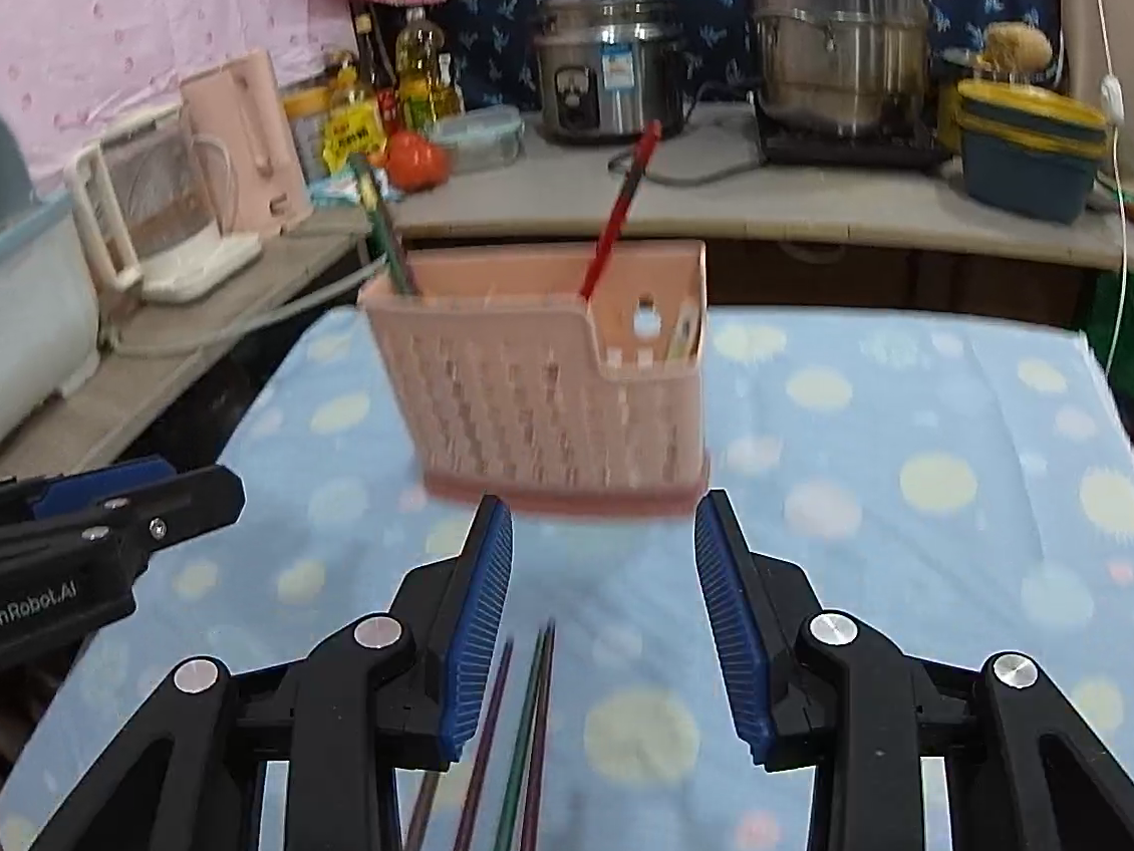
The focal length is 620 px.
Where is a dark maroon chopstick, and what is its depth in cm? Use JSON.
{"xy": [474, 793], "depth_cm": 22.5}
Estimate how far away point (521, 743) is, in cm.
24.8
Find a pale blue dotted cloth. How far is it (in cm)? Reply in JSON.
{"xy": [952, 481], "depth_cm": 34.8}
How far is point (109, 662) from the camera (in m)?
0.28
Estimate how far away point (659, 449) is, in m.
0.34
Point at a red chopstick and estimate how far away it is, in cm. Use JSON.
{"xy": [607, 249], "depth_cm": 32.9}
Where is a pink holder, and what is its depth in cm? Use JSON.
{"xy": [540, 398], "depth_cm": 32.7}
